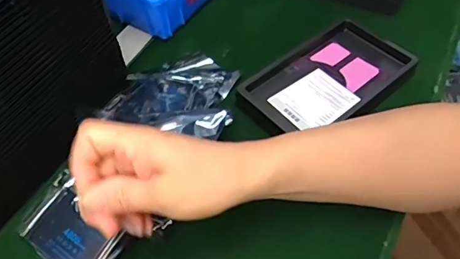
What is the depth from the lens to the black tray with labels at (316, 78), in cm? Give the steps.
Edge pixels: (262, 128), (395, 43)
True size across the view ≈ 15.5 cm
Apparent size = √((395 − 262)² + (128 − 43)²) = 158 px
Focal length ≈ 440 px
Depth = focal length × true size ÷ apparent size = 440 × 15.5 ÷ 158 = 43.2 cm
